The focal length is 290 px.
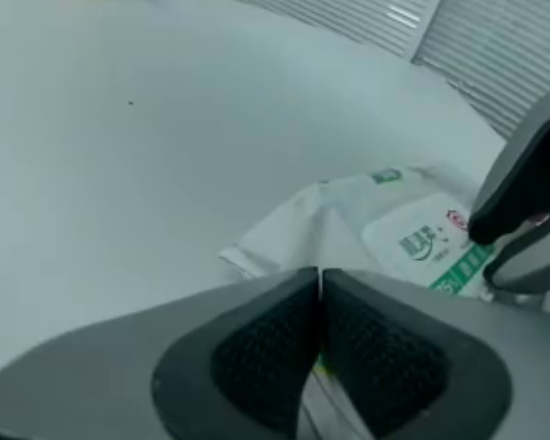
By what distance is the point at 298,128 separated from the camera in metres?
0.246

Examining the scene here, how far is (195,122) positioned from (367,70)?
14.56 inches

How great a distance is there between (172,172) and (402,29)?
85.5 cm

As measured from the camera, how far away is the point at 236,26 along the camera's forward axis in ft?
1.415

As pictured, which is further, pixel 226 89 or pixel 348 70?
pixel 348 70

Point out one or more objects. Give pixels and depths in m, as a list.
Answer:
- pack [367,224]: 0.154 m

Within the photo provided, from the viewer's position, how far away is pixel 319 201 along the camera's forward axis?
15.1cm

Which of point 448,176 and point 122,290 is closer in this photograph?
point 122,290

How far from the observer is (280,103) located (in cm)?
27.1

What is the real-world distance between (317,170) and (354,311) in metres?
0.138

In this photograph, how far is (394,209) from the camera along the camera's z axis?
6.28 inches

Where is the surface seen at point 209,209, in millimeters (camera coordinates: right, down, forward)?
(-37, -5, 168)

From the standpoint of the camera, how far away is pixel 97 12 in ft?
1.050

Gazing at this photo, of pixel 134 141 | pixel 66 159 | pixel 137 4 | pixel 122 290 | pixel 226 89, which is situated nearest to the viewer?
pixel 122 290

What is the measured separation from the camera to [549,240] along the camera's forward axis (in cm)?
9.6

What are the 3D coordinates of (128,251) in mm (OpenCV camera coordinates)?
(-69, 18, 140)

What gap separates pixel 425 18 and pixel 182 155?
2.715ft

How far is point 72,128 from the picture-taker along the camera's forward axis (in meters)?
0.175
